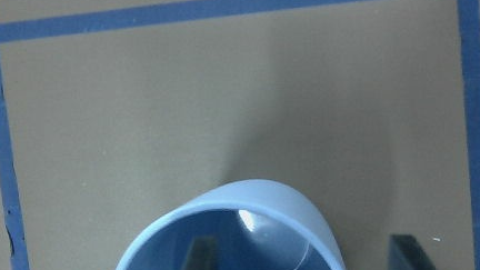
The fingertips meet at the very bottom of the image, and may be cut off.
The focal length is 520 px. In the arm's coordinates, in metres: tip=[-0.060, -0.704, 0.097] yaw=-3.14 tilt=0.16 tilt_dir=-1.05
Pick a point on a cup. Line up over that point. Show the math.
Cup: at (268, 211)
Spot straight below the gripper: (310, 211)
Offset right in the picture ≈ -0.013 m
Offset up in the picture ≈ 0.014 m
Picture right, in the arm's axes = (cos(yaw), sin(yaw)) = (cos(-3.14), sin(-3.14)) = (-1.000, -0.002)
Picture up, in the arm's axes = (-sin(yaw), cos(yaw)) = (0.002, -1.000)
Move = offset right · picture right + offset up · picture up = -0.013 · (-1.000, -0.002) + 0.014 · (0.002, -1.000) = (0.013, -0.014) m
New position = tip + move = (-0.060, -0.704) + (0.013, -0.014) = (-0.047, -0.718) m
Length of the move = √(0.013² + (-0.014)²) = 0.019 m
Lined up before moving (within 0.02 m)? 0.019 < 0.02, so yes
